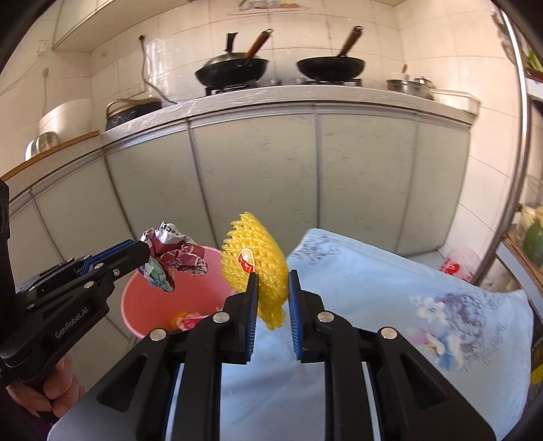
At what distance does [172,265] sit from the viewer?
0.173m

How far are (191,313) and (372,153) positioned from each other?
729 mm

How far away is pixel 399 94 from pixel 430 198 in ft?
1.549

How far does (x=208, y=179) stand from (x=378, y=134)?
0.594m

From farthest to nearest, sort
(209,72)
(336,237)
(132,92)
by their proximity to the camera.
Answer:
1. (132,92)
2. (209,72)
3. (336,237)

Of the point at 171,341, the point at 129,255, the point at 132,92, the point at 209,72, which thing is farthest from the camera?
the point at 132,92

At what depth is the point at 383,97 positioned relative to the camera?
514 mm

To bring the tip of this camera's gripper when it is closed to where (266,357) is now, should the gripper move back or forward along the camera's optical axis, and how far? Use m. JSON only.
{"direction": "forward", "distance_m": 0.085}

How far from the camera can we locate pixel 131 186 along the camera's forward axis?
65.1 centimetres

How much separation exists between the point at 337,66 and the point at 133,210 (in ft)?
3.232

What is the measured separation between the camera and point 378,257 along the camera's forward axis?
32.0cm

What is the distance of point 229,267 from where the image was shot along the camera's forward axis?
148 millimetres

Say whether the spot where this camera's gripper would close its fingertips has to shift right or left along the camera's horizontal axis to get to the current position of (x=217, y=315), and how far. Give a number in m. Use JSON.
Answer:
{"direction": "left", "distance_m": 0.024}

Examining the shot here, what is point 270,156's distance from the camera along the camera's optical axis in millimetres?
634

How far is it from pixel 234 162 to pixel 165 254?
0.520 meters

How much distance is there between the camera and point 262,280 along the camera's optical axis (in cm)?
12.2

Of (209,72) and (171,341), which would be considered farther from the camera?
(209,72)

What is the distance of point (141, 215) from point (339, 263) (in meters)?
0.751

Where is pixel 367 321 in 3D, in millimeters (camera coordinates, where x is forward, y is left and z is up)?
(238, -127, -131)

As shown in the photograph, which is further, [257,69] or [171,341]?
[257,69]

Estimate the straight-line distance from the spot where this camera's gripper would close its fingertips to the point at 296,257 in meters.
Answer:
0.217

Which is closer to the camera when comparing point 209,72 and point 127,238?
point 209,72

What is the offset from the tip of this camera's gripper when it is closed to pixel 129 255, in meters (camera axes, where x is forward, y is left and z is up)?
(0.000, 0.108, 0.013)

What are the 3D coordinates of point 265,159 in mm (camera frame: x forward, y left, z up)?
(639, 20, 202)

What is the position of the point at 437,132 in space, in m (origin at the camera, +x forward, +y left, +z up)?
(0.572, -0.652, 0.359)

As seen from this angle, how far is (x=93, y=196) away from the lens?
525 mm

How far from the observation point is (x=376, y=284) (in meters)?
0.286
